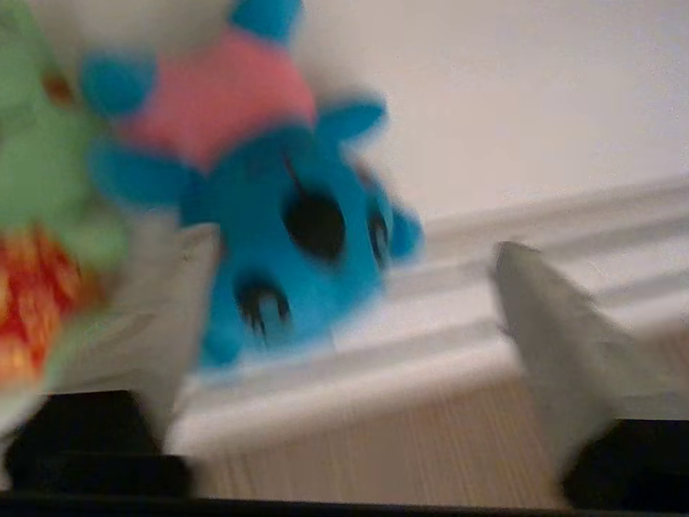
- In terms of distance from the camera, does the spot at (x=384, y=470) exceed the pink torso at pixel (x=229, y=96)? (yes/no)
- yes
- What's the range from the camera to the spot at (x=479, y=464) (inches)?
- 15.6in
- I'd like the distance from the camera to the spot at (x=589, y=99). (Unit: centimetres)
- 35.8cm
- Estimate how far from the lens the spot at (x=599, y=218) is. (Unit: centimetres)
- 36.3cm
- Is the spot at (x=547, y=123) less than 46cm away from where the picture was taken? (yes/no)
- yes
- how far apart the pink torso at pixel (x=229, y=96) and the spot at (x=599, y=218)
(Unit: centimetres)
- 28.8cm
